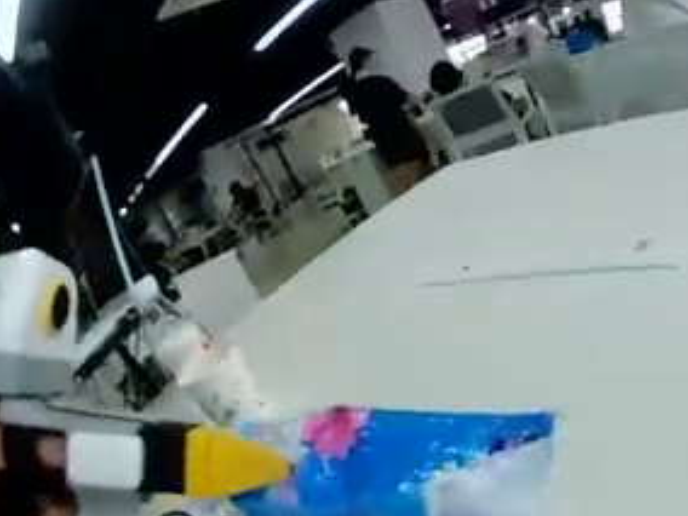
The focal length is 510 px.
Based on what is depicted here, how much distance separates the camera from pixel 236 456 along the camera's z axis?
197mm

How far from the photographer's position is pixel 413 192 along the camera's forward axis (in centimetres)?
116.3

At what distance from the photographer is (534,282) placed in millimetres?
434

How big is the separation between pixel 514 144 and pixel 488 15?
115.5 cm

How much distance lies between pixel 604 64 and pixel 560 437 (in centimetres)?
125.7

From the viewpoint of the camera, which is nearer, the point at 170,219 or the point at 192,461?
the point at 192,461

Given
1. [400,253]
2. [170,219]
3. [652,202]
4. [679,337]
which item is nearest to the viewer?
[679,337]

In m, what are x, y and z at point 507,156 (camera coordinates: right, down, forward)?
(0.333, -0.225, 1.029)

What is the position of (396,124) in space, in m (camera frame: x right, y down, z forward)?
(0.350, -1.015, 3.763)

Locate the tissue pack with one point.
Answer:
(381,509)

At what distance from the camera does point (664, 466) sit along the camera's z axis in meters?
0.18

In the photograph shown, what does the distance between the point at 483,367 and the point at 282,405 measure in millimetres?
222

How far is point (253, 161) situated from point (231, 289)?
3.65 m

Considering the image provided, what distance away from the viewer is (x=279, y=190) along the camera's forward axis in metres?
5.81

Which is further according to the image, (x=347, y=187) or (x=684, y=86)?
(x=347, y=187)

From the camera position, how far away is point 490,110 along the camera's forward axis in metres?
2.91

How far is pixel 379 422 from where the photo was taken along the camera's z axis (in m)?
0.20

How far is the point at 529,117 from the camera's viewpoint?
310.0 cm
